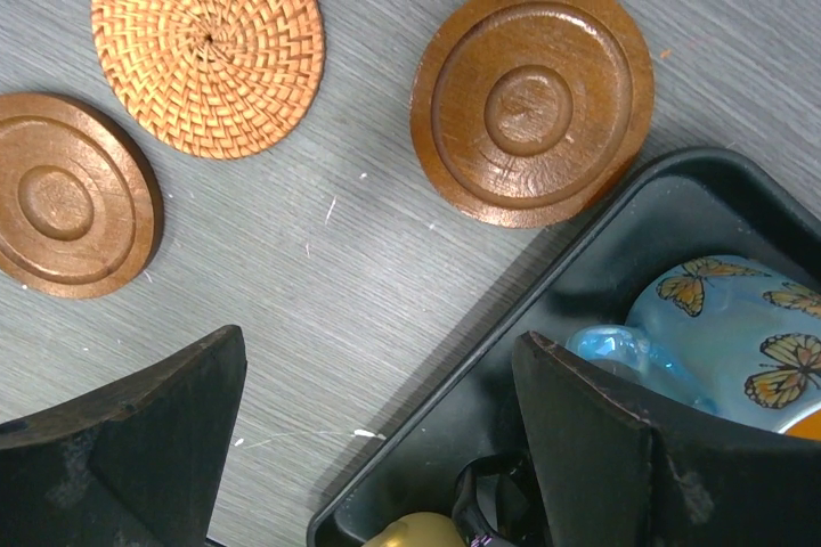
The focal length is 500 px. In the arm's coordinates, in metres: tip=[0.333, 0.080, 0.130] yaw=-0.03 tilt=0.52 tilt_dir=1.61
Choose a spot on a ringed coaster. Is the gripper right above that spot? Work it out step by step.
Ringed coaster: pixel (533, 101)
Going straight down, the gripper lands at: (389, 234)
Offset right in the picture ≈ 0.066 m
Offset up in the picture ≈ 0.067 m
Picture right, in the arm's axes = (cos(yaw), sin(yaw)) = (cos(-0.03), sin(-0.03)) = (1.000, -0.030)
Picture up, in the arm's axes = (-sin(yaw), cos(yaw)) = (0.030, 1.000)
Move = offset right · picture right + offset up · picture up = 0.066 · (1.000, -0.030) + 0.067 · (0.030, 1.000) = (0.068, 0.065) m
Target = tip + move = (0.333, 0.080) + (0.068, 0.065) = (0.401, 0.145) m
Length of the move = √(0.068² + 0.065²) = 0.094 m
Lined up (within 0.02 m)? 0.094 ≥ 0.02, so no
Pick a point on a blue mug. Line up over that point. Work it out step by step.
Blue mug: pixel (733, 341)
Going straight down, the gripper lands at: (389, 234)
Offset right in the picture ≈ 0.138 m
Offset up in the picture ≈ -0.021 m
Picture right, in the arm's axes = (cos(yaw), sin(yaw)) = (cos(-0.03), sin(-0.03)) = (1.000, -0.030)
Picture up, in the arm's axes = (-sin(yaw), cos(yaw)) = (0.030, 1.000)
Move = offset right · picture right + offset up · picture up = 0.138 · (1.000, -0.030) + (-0.021) · (0.030, 1.000) = (0.137, -0.025) m
Target = tip + move = (0.333, 0.080) + (0.137, -0.025) = (0.470, 0.055) m
Length of the move = √(0.137² + (-0.025)²) = 0.139 m
Already lined up (within 0.02 m)? 0.139 ≥ 0.02, so no
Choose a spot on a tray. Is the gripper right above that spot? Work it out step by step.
Tray: pixel (700, 205)
Going straight down, the gripper lands at: (389, 234)
Offset right in the picture ≈ 0.157 m
Offset up in the picture ≈ 0.019 m
Picture right, in the arm's axes = (cos(yaw), sin(yaw)) = (cos(-0.03), sin(-0.03)) = (1.000, -0.030)
Picture up, in the arm's axes = (-sin(yaw), cos(yaw)) = (0.030, 1.000)
Move = offset right · picture right + offset up · picture up = 0.157 · (1.000, -0.030) + 0.019 · (0.030, 1.000) = (0.158, 0.014) m
Target = tip + move = (0.333, 0.080) + (0.158, 0.014) = (0.491, 0.094) m
Length of the move = √(0.158² + 0.014²) = 0.159 m
Lined up (within 0.02 m)? 0.159 ≥ 0.02, so no
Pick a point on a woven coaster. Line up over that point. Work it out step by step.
Woven coaster: pixel (210, 62)
Going straight down, the gripper lands at: (389, 234)
Offset right in the picture ≈ -0.084 m
Offset up in the picture ≈ 0.085 m
Picture right, in the arm's axes = (cos(yaw), sin(yaw)) = (cos(-0.03), sin(-0.03)) = (1.000, -0.030)
Picture up, in the arm's axes = (-sin(yaw), cos(yaw)) = (0.030, 1.000)
Move = offset right · picture right + offset up · picture up = -0.084 · (1.000, -0.030) + 0.085 · (0.030, 1.000) = (-0.081, 0.088) m
Target = tip + move = (0.333, 0.080) + (-0.081, 0.088) = (0.252, 0.168) m
Length of the move = √((-0.081)² + 0.088²) = 0.120 m
Already lined up (within 0.02 m)? 0.120 ≥ 0.02, so no
